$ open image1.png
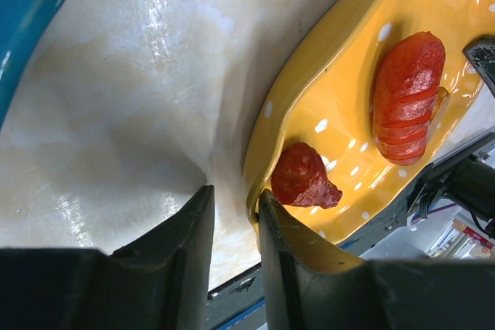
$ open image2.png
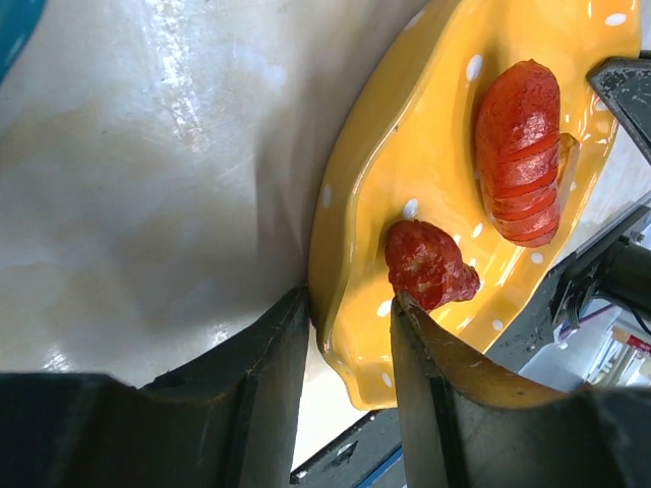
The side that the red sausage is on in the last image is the right.
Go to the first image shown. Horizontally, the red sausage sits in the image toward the right.
